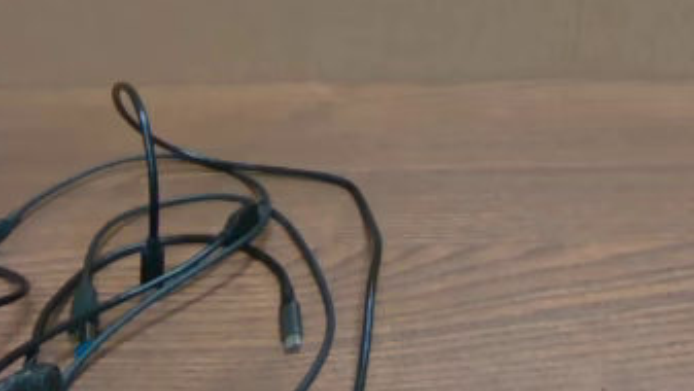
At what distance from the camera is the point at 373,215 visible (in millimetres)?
434

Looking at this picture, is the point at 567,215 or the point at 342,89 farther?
the point at 342,89

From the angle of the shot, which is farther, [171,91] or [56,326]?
[171,91]

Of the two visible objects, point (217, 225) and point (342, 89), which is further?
point (342, 89)

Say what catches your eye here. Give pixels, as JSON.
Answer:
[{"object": "cables", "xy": [157, 262]}]

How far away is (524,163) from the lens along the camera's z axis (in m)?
0.48

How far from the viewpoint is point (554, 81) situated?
0.60 meters

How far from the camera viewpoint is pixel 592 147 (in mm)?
492

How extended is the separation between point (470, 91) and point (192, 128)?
9.43 inches

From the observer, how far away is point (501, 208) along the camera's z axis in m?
0.43

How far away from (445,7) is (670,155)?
0.23 meters

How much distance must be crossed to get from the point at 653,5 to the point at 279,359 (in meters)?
0.45

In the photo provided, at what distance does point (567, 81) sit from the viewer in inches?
23.53

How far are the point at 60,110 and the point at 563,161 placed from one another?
425 mm

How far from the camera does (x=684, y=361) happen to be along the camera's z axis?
312mm

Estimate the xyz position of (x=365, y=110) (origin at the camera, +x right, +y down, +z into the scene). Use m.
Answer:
(0.017, -0.073, 0.568)

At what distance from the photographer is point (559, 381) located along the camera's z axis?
309 millimetres

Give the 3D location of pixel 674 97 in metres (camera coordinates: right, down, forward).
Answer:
(0.286, -0.085, 0.557)
